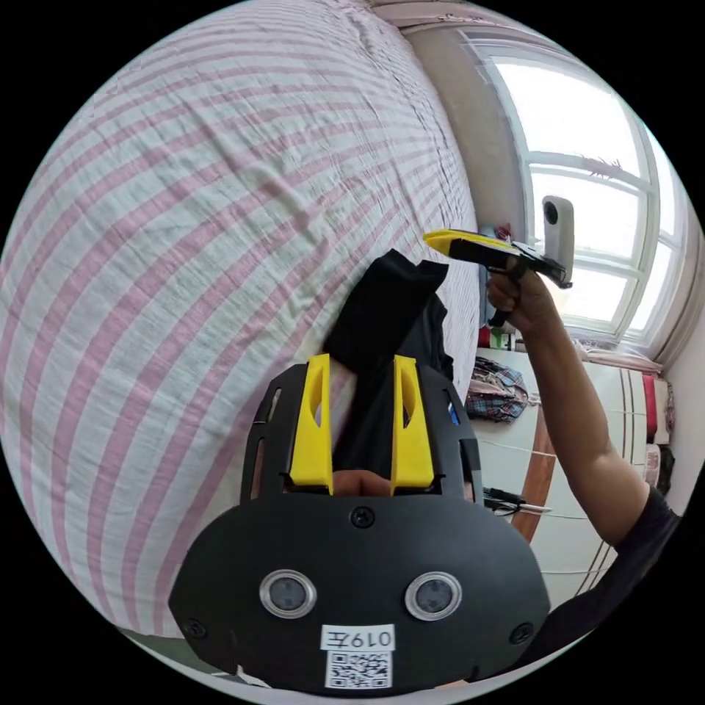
Which is closest to the camera between the surface at (225, 369) and the surface at (378, 260)?

the surface at (225, 369)

Which is closest to the camera between the surface at (328, 331) and the surface at (253, 344)?

the surface at (253, 344)

Which is closest to the camera between the surface at (229, 345) and the surface at (506, 457)?

the surface at (229, 345)

Depth estimate for the surface at (233, 302), please. Report lengths in inches.

approximately 5.9 inches

Tell me the distance between the surface at (225, 369) and the surface at (378, 260). Report lengths in inches.

approximately 9.0 inches

What is the distance between the surface at (253, 344) and the surface at (233, 302), measured point to point in inches?

approximately 1.6 inches

How far does the surface at (506, 457) sit from the surface at (229, 345) in inches?

approximately 93.1 inches

